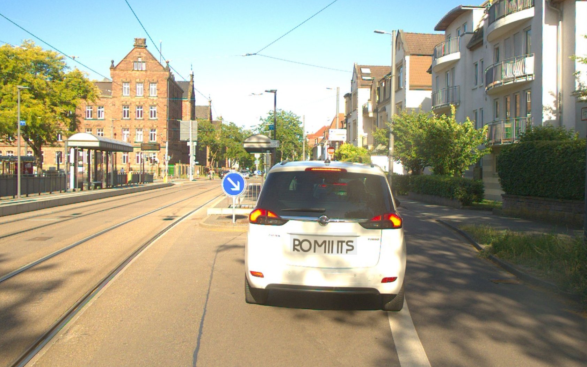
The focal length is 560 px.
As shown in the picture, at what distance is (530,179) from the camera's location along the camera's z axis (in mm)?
17170

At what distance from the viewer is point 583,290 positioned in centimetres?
693

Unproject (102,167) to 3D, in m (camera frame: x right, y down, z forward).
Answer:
(-12.75, -1.04, 37.77)

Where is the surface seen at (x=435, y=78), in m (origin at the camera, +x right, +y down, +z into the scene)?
(10.21, -7.18, 40.21)

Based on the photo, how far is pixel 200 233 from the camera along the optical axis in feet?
44.5

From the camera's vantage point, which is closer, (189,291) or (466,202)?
(189,291)

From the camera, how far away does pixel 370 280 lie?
5744 millimetres

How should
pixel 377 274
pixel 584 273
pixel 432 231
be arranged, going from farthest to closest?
pixel 432 231 > pixel 584 273 > pixel 377 274

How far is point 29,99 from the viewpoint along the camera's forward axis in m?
51.1

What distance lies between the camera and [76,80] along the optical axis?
5542cm

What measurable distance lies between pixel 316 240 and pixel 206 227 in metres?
9.10

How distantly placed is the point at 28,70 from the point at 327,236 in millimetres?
59640

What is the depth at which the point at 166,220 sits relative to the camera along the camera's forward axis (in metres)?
17.4

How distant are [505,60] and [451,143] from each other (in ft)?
17.0

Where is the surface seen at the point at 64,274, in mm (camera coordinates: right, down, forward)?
(-3367, 1280, 8364)

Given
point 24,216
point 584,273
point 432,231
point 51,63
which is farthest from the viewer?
point 51,63

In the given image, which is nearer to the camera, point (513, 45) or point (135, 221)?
point (135, 221)

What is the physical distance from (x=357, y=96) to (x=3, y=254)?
59465mm

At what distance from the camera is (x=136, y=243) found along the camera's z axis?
1202 cm

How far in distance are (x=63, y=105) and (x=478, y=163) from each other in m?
41.0

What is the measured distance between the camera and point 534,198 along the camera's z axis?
56.4ft

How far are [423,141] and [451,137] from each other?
254cm
